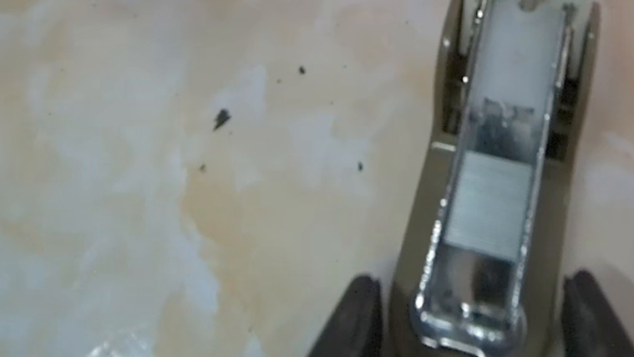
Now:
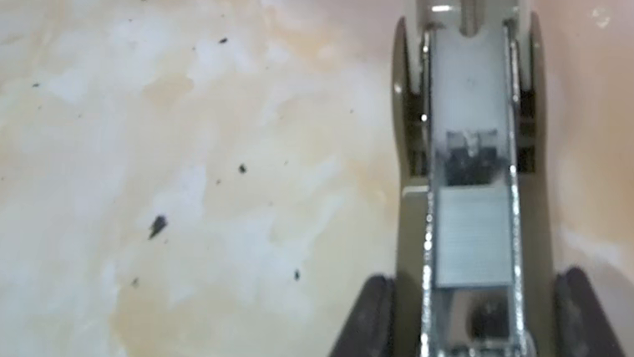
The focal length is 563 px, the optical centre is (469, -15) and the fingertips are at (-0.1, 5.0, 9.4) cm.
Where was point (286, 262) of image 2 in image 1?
[348, 155]
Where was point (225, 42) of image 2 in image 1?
out of view
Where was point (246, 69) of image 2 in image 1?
out of view
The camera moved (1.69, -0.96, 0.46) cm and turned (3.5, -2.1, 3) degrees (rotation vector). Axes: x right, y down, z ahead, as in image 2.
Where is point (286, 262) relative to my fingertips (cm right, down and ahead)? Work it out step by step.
Match in image 1: (348, 155)
Lens distortion: small
Corrected for the turn = (348, 155) rotated by (-3.5, 2.1, -3) degrees = (377, 198)
Parallax in x = 377 - 286 = 91 px
Pixels from centre = 377 - 469 = -92 px
Depth = (focal length × move right - pixels from centre × move ahead) / parallax = (563 × 1.69 - (-92) × 0.46) / 91 = (951.47 - (-42.32)) / 91 = 993.79 / 91 = 10.9 cm
Right of the camera ≈ -3.6 cm
Down from the camera ≈ 5.0 cm
Offset = (right, down, depth) - fingertips = (-3.6, 5.0, 10.9) - (-0.1, 5.0, 9.4) = (-3.5, 0.0, 1.5) cm
Between the fingers? maybe
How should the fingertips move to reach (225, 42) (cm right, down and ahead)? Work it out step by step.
Match in image 1: out of view, so can't triangulate
Estimated depth ≈ 13.6 cm
Right of the camera = (x - centre x) × depth / focal length = (225 - 469) × 13.6 / 563 = -5.9 cm
Down from the camera = (y - centre y) × depth / focal length = (42 - (-15)) × 13.6 / 563 = 1.4 cm
Offset = (right, down, depth) - fingertips = (-5.9, 1.4, 13.6) - (-0.1, 5.0, 9.4) = (-5.8, -3.6, 4.2) cm
Between the fingers? no
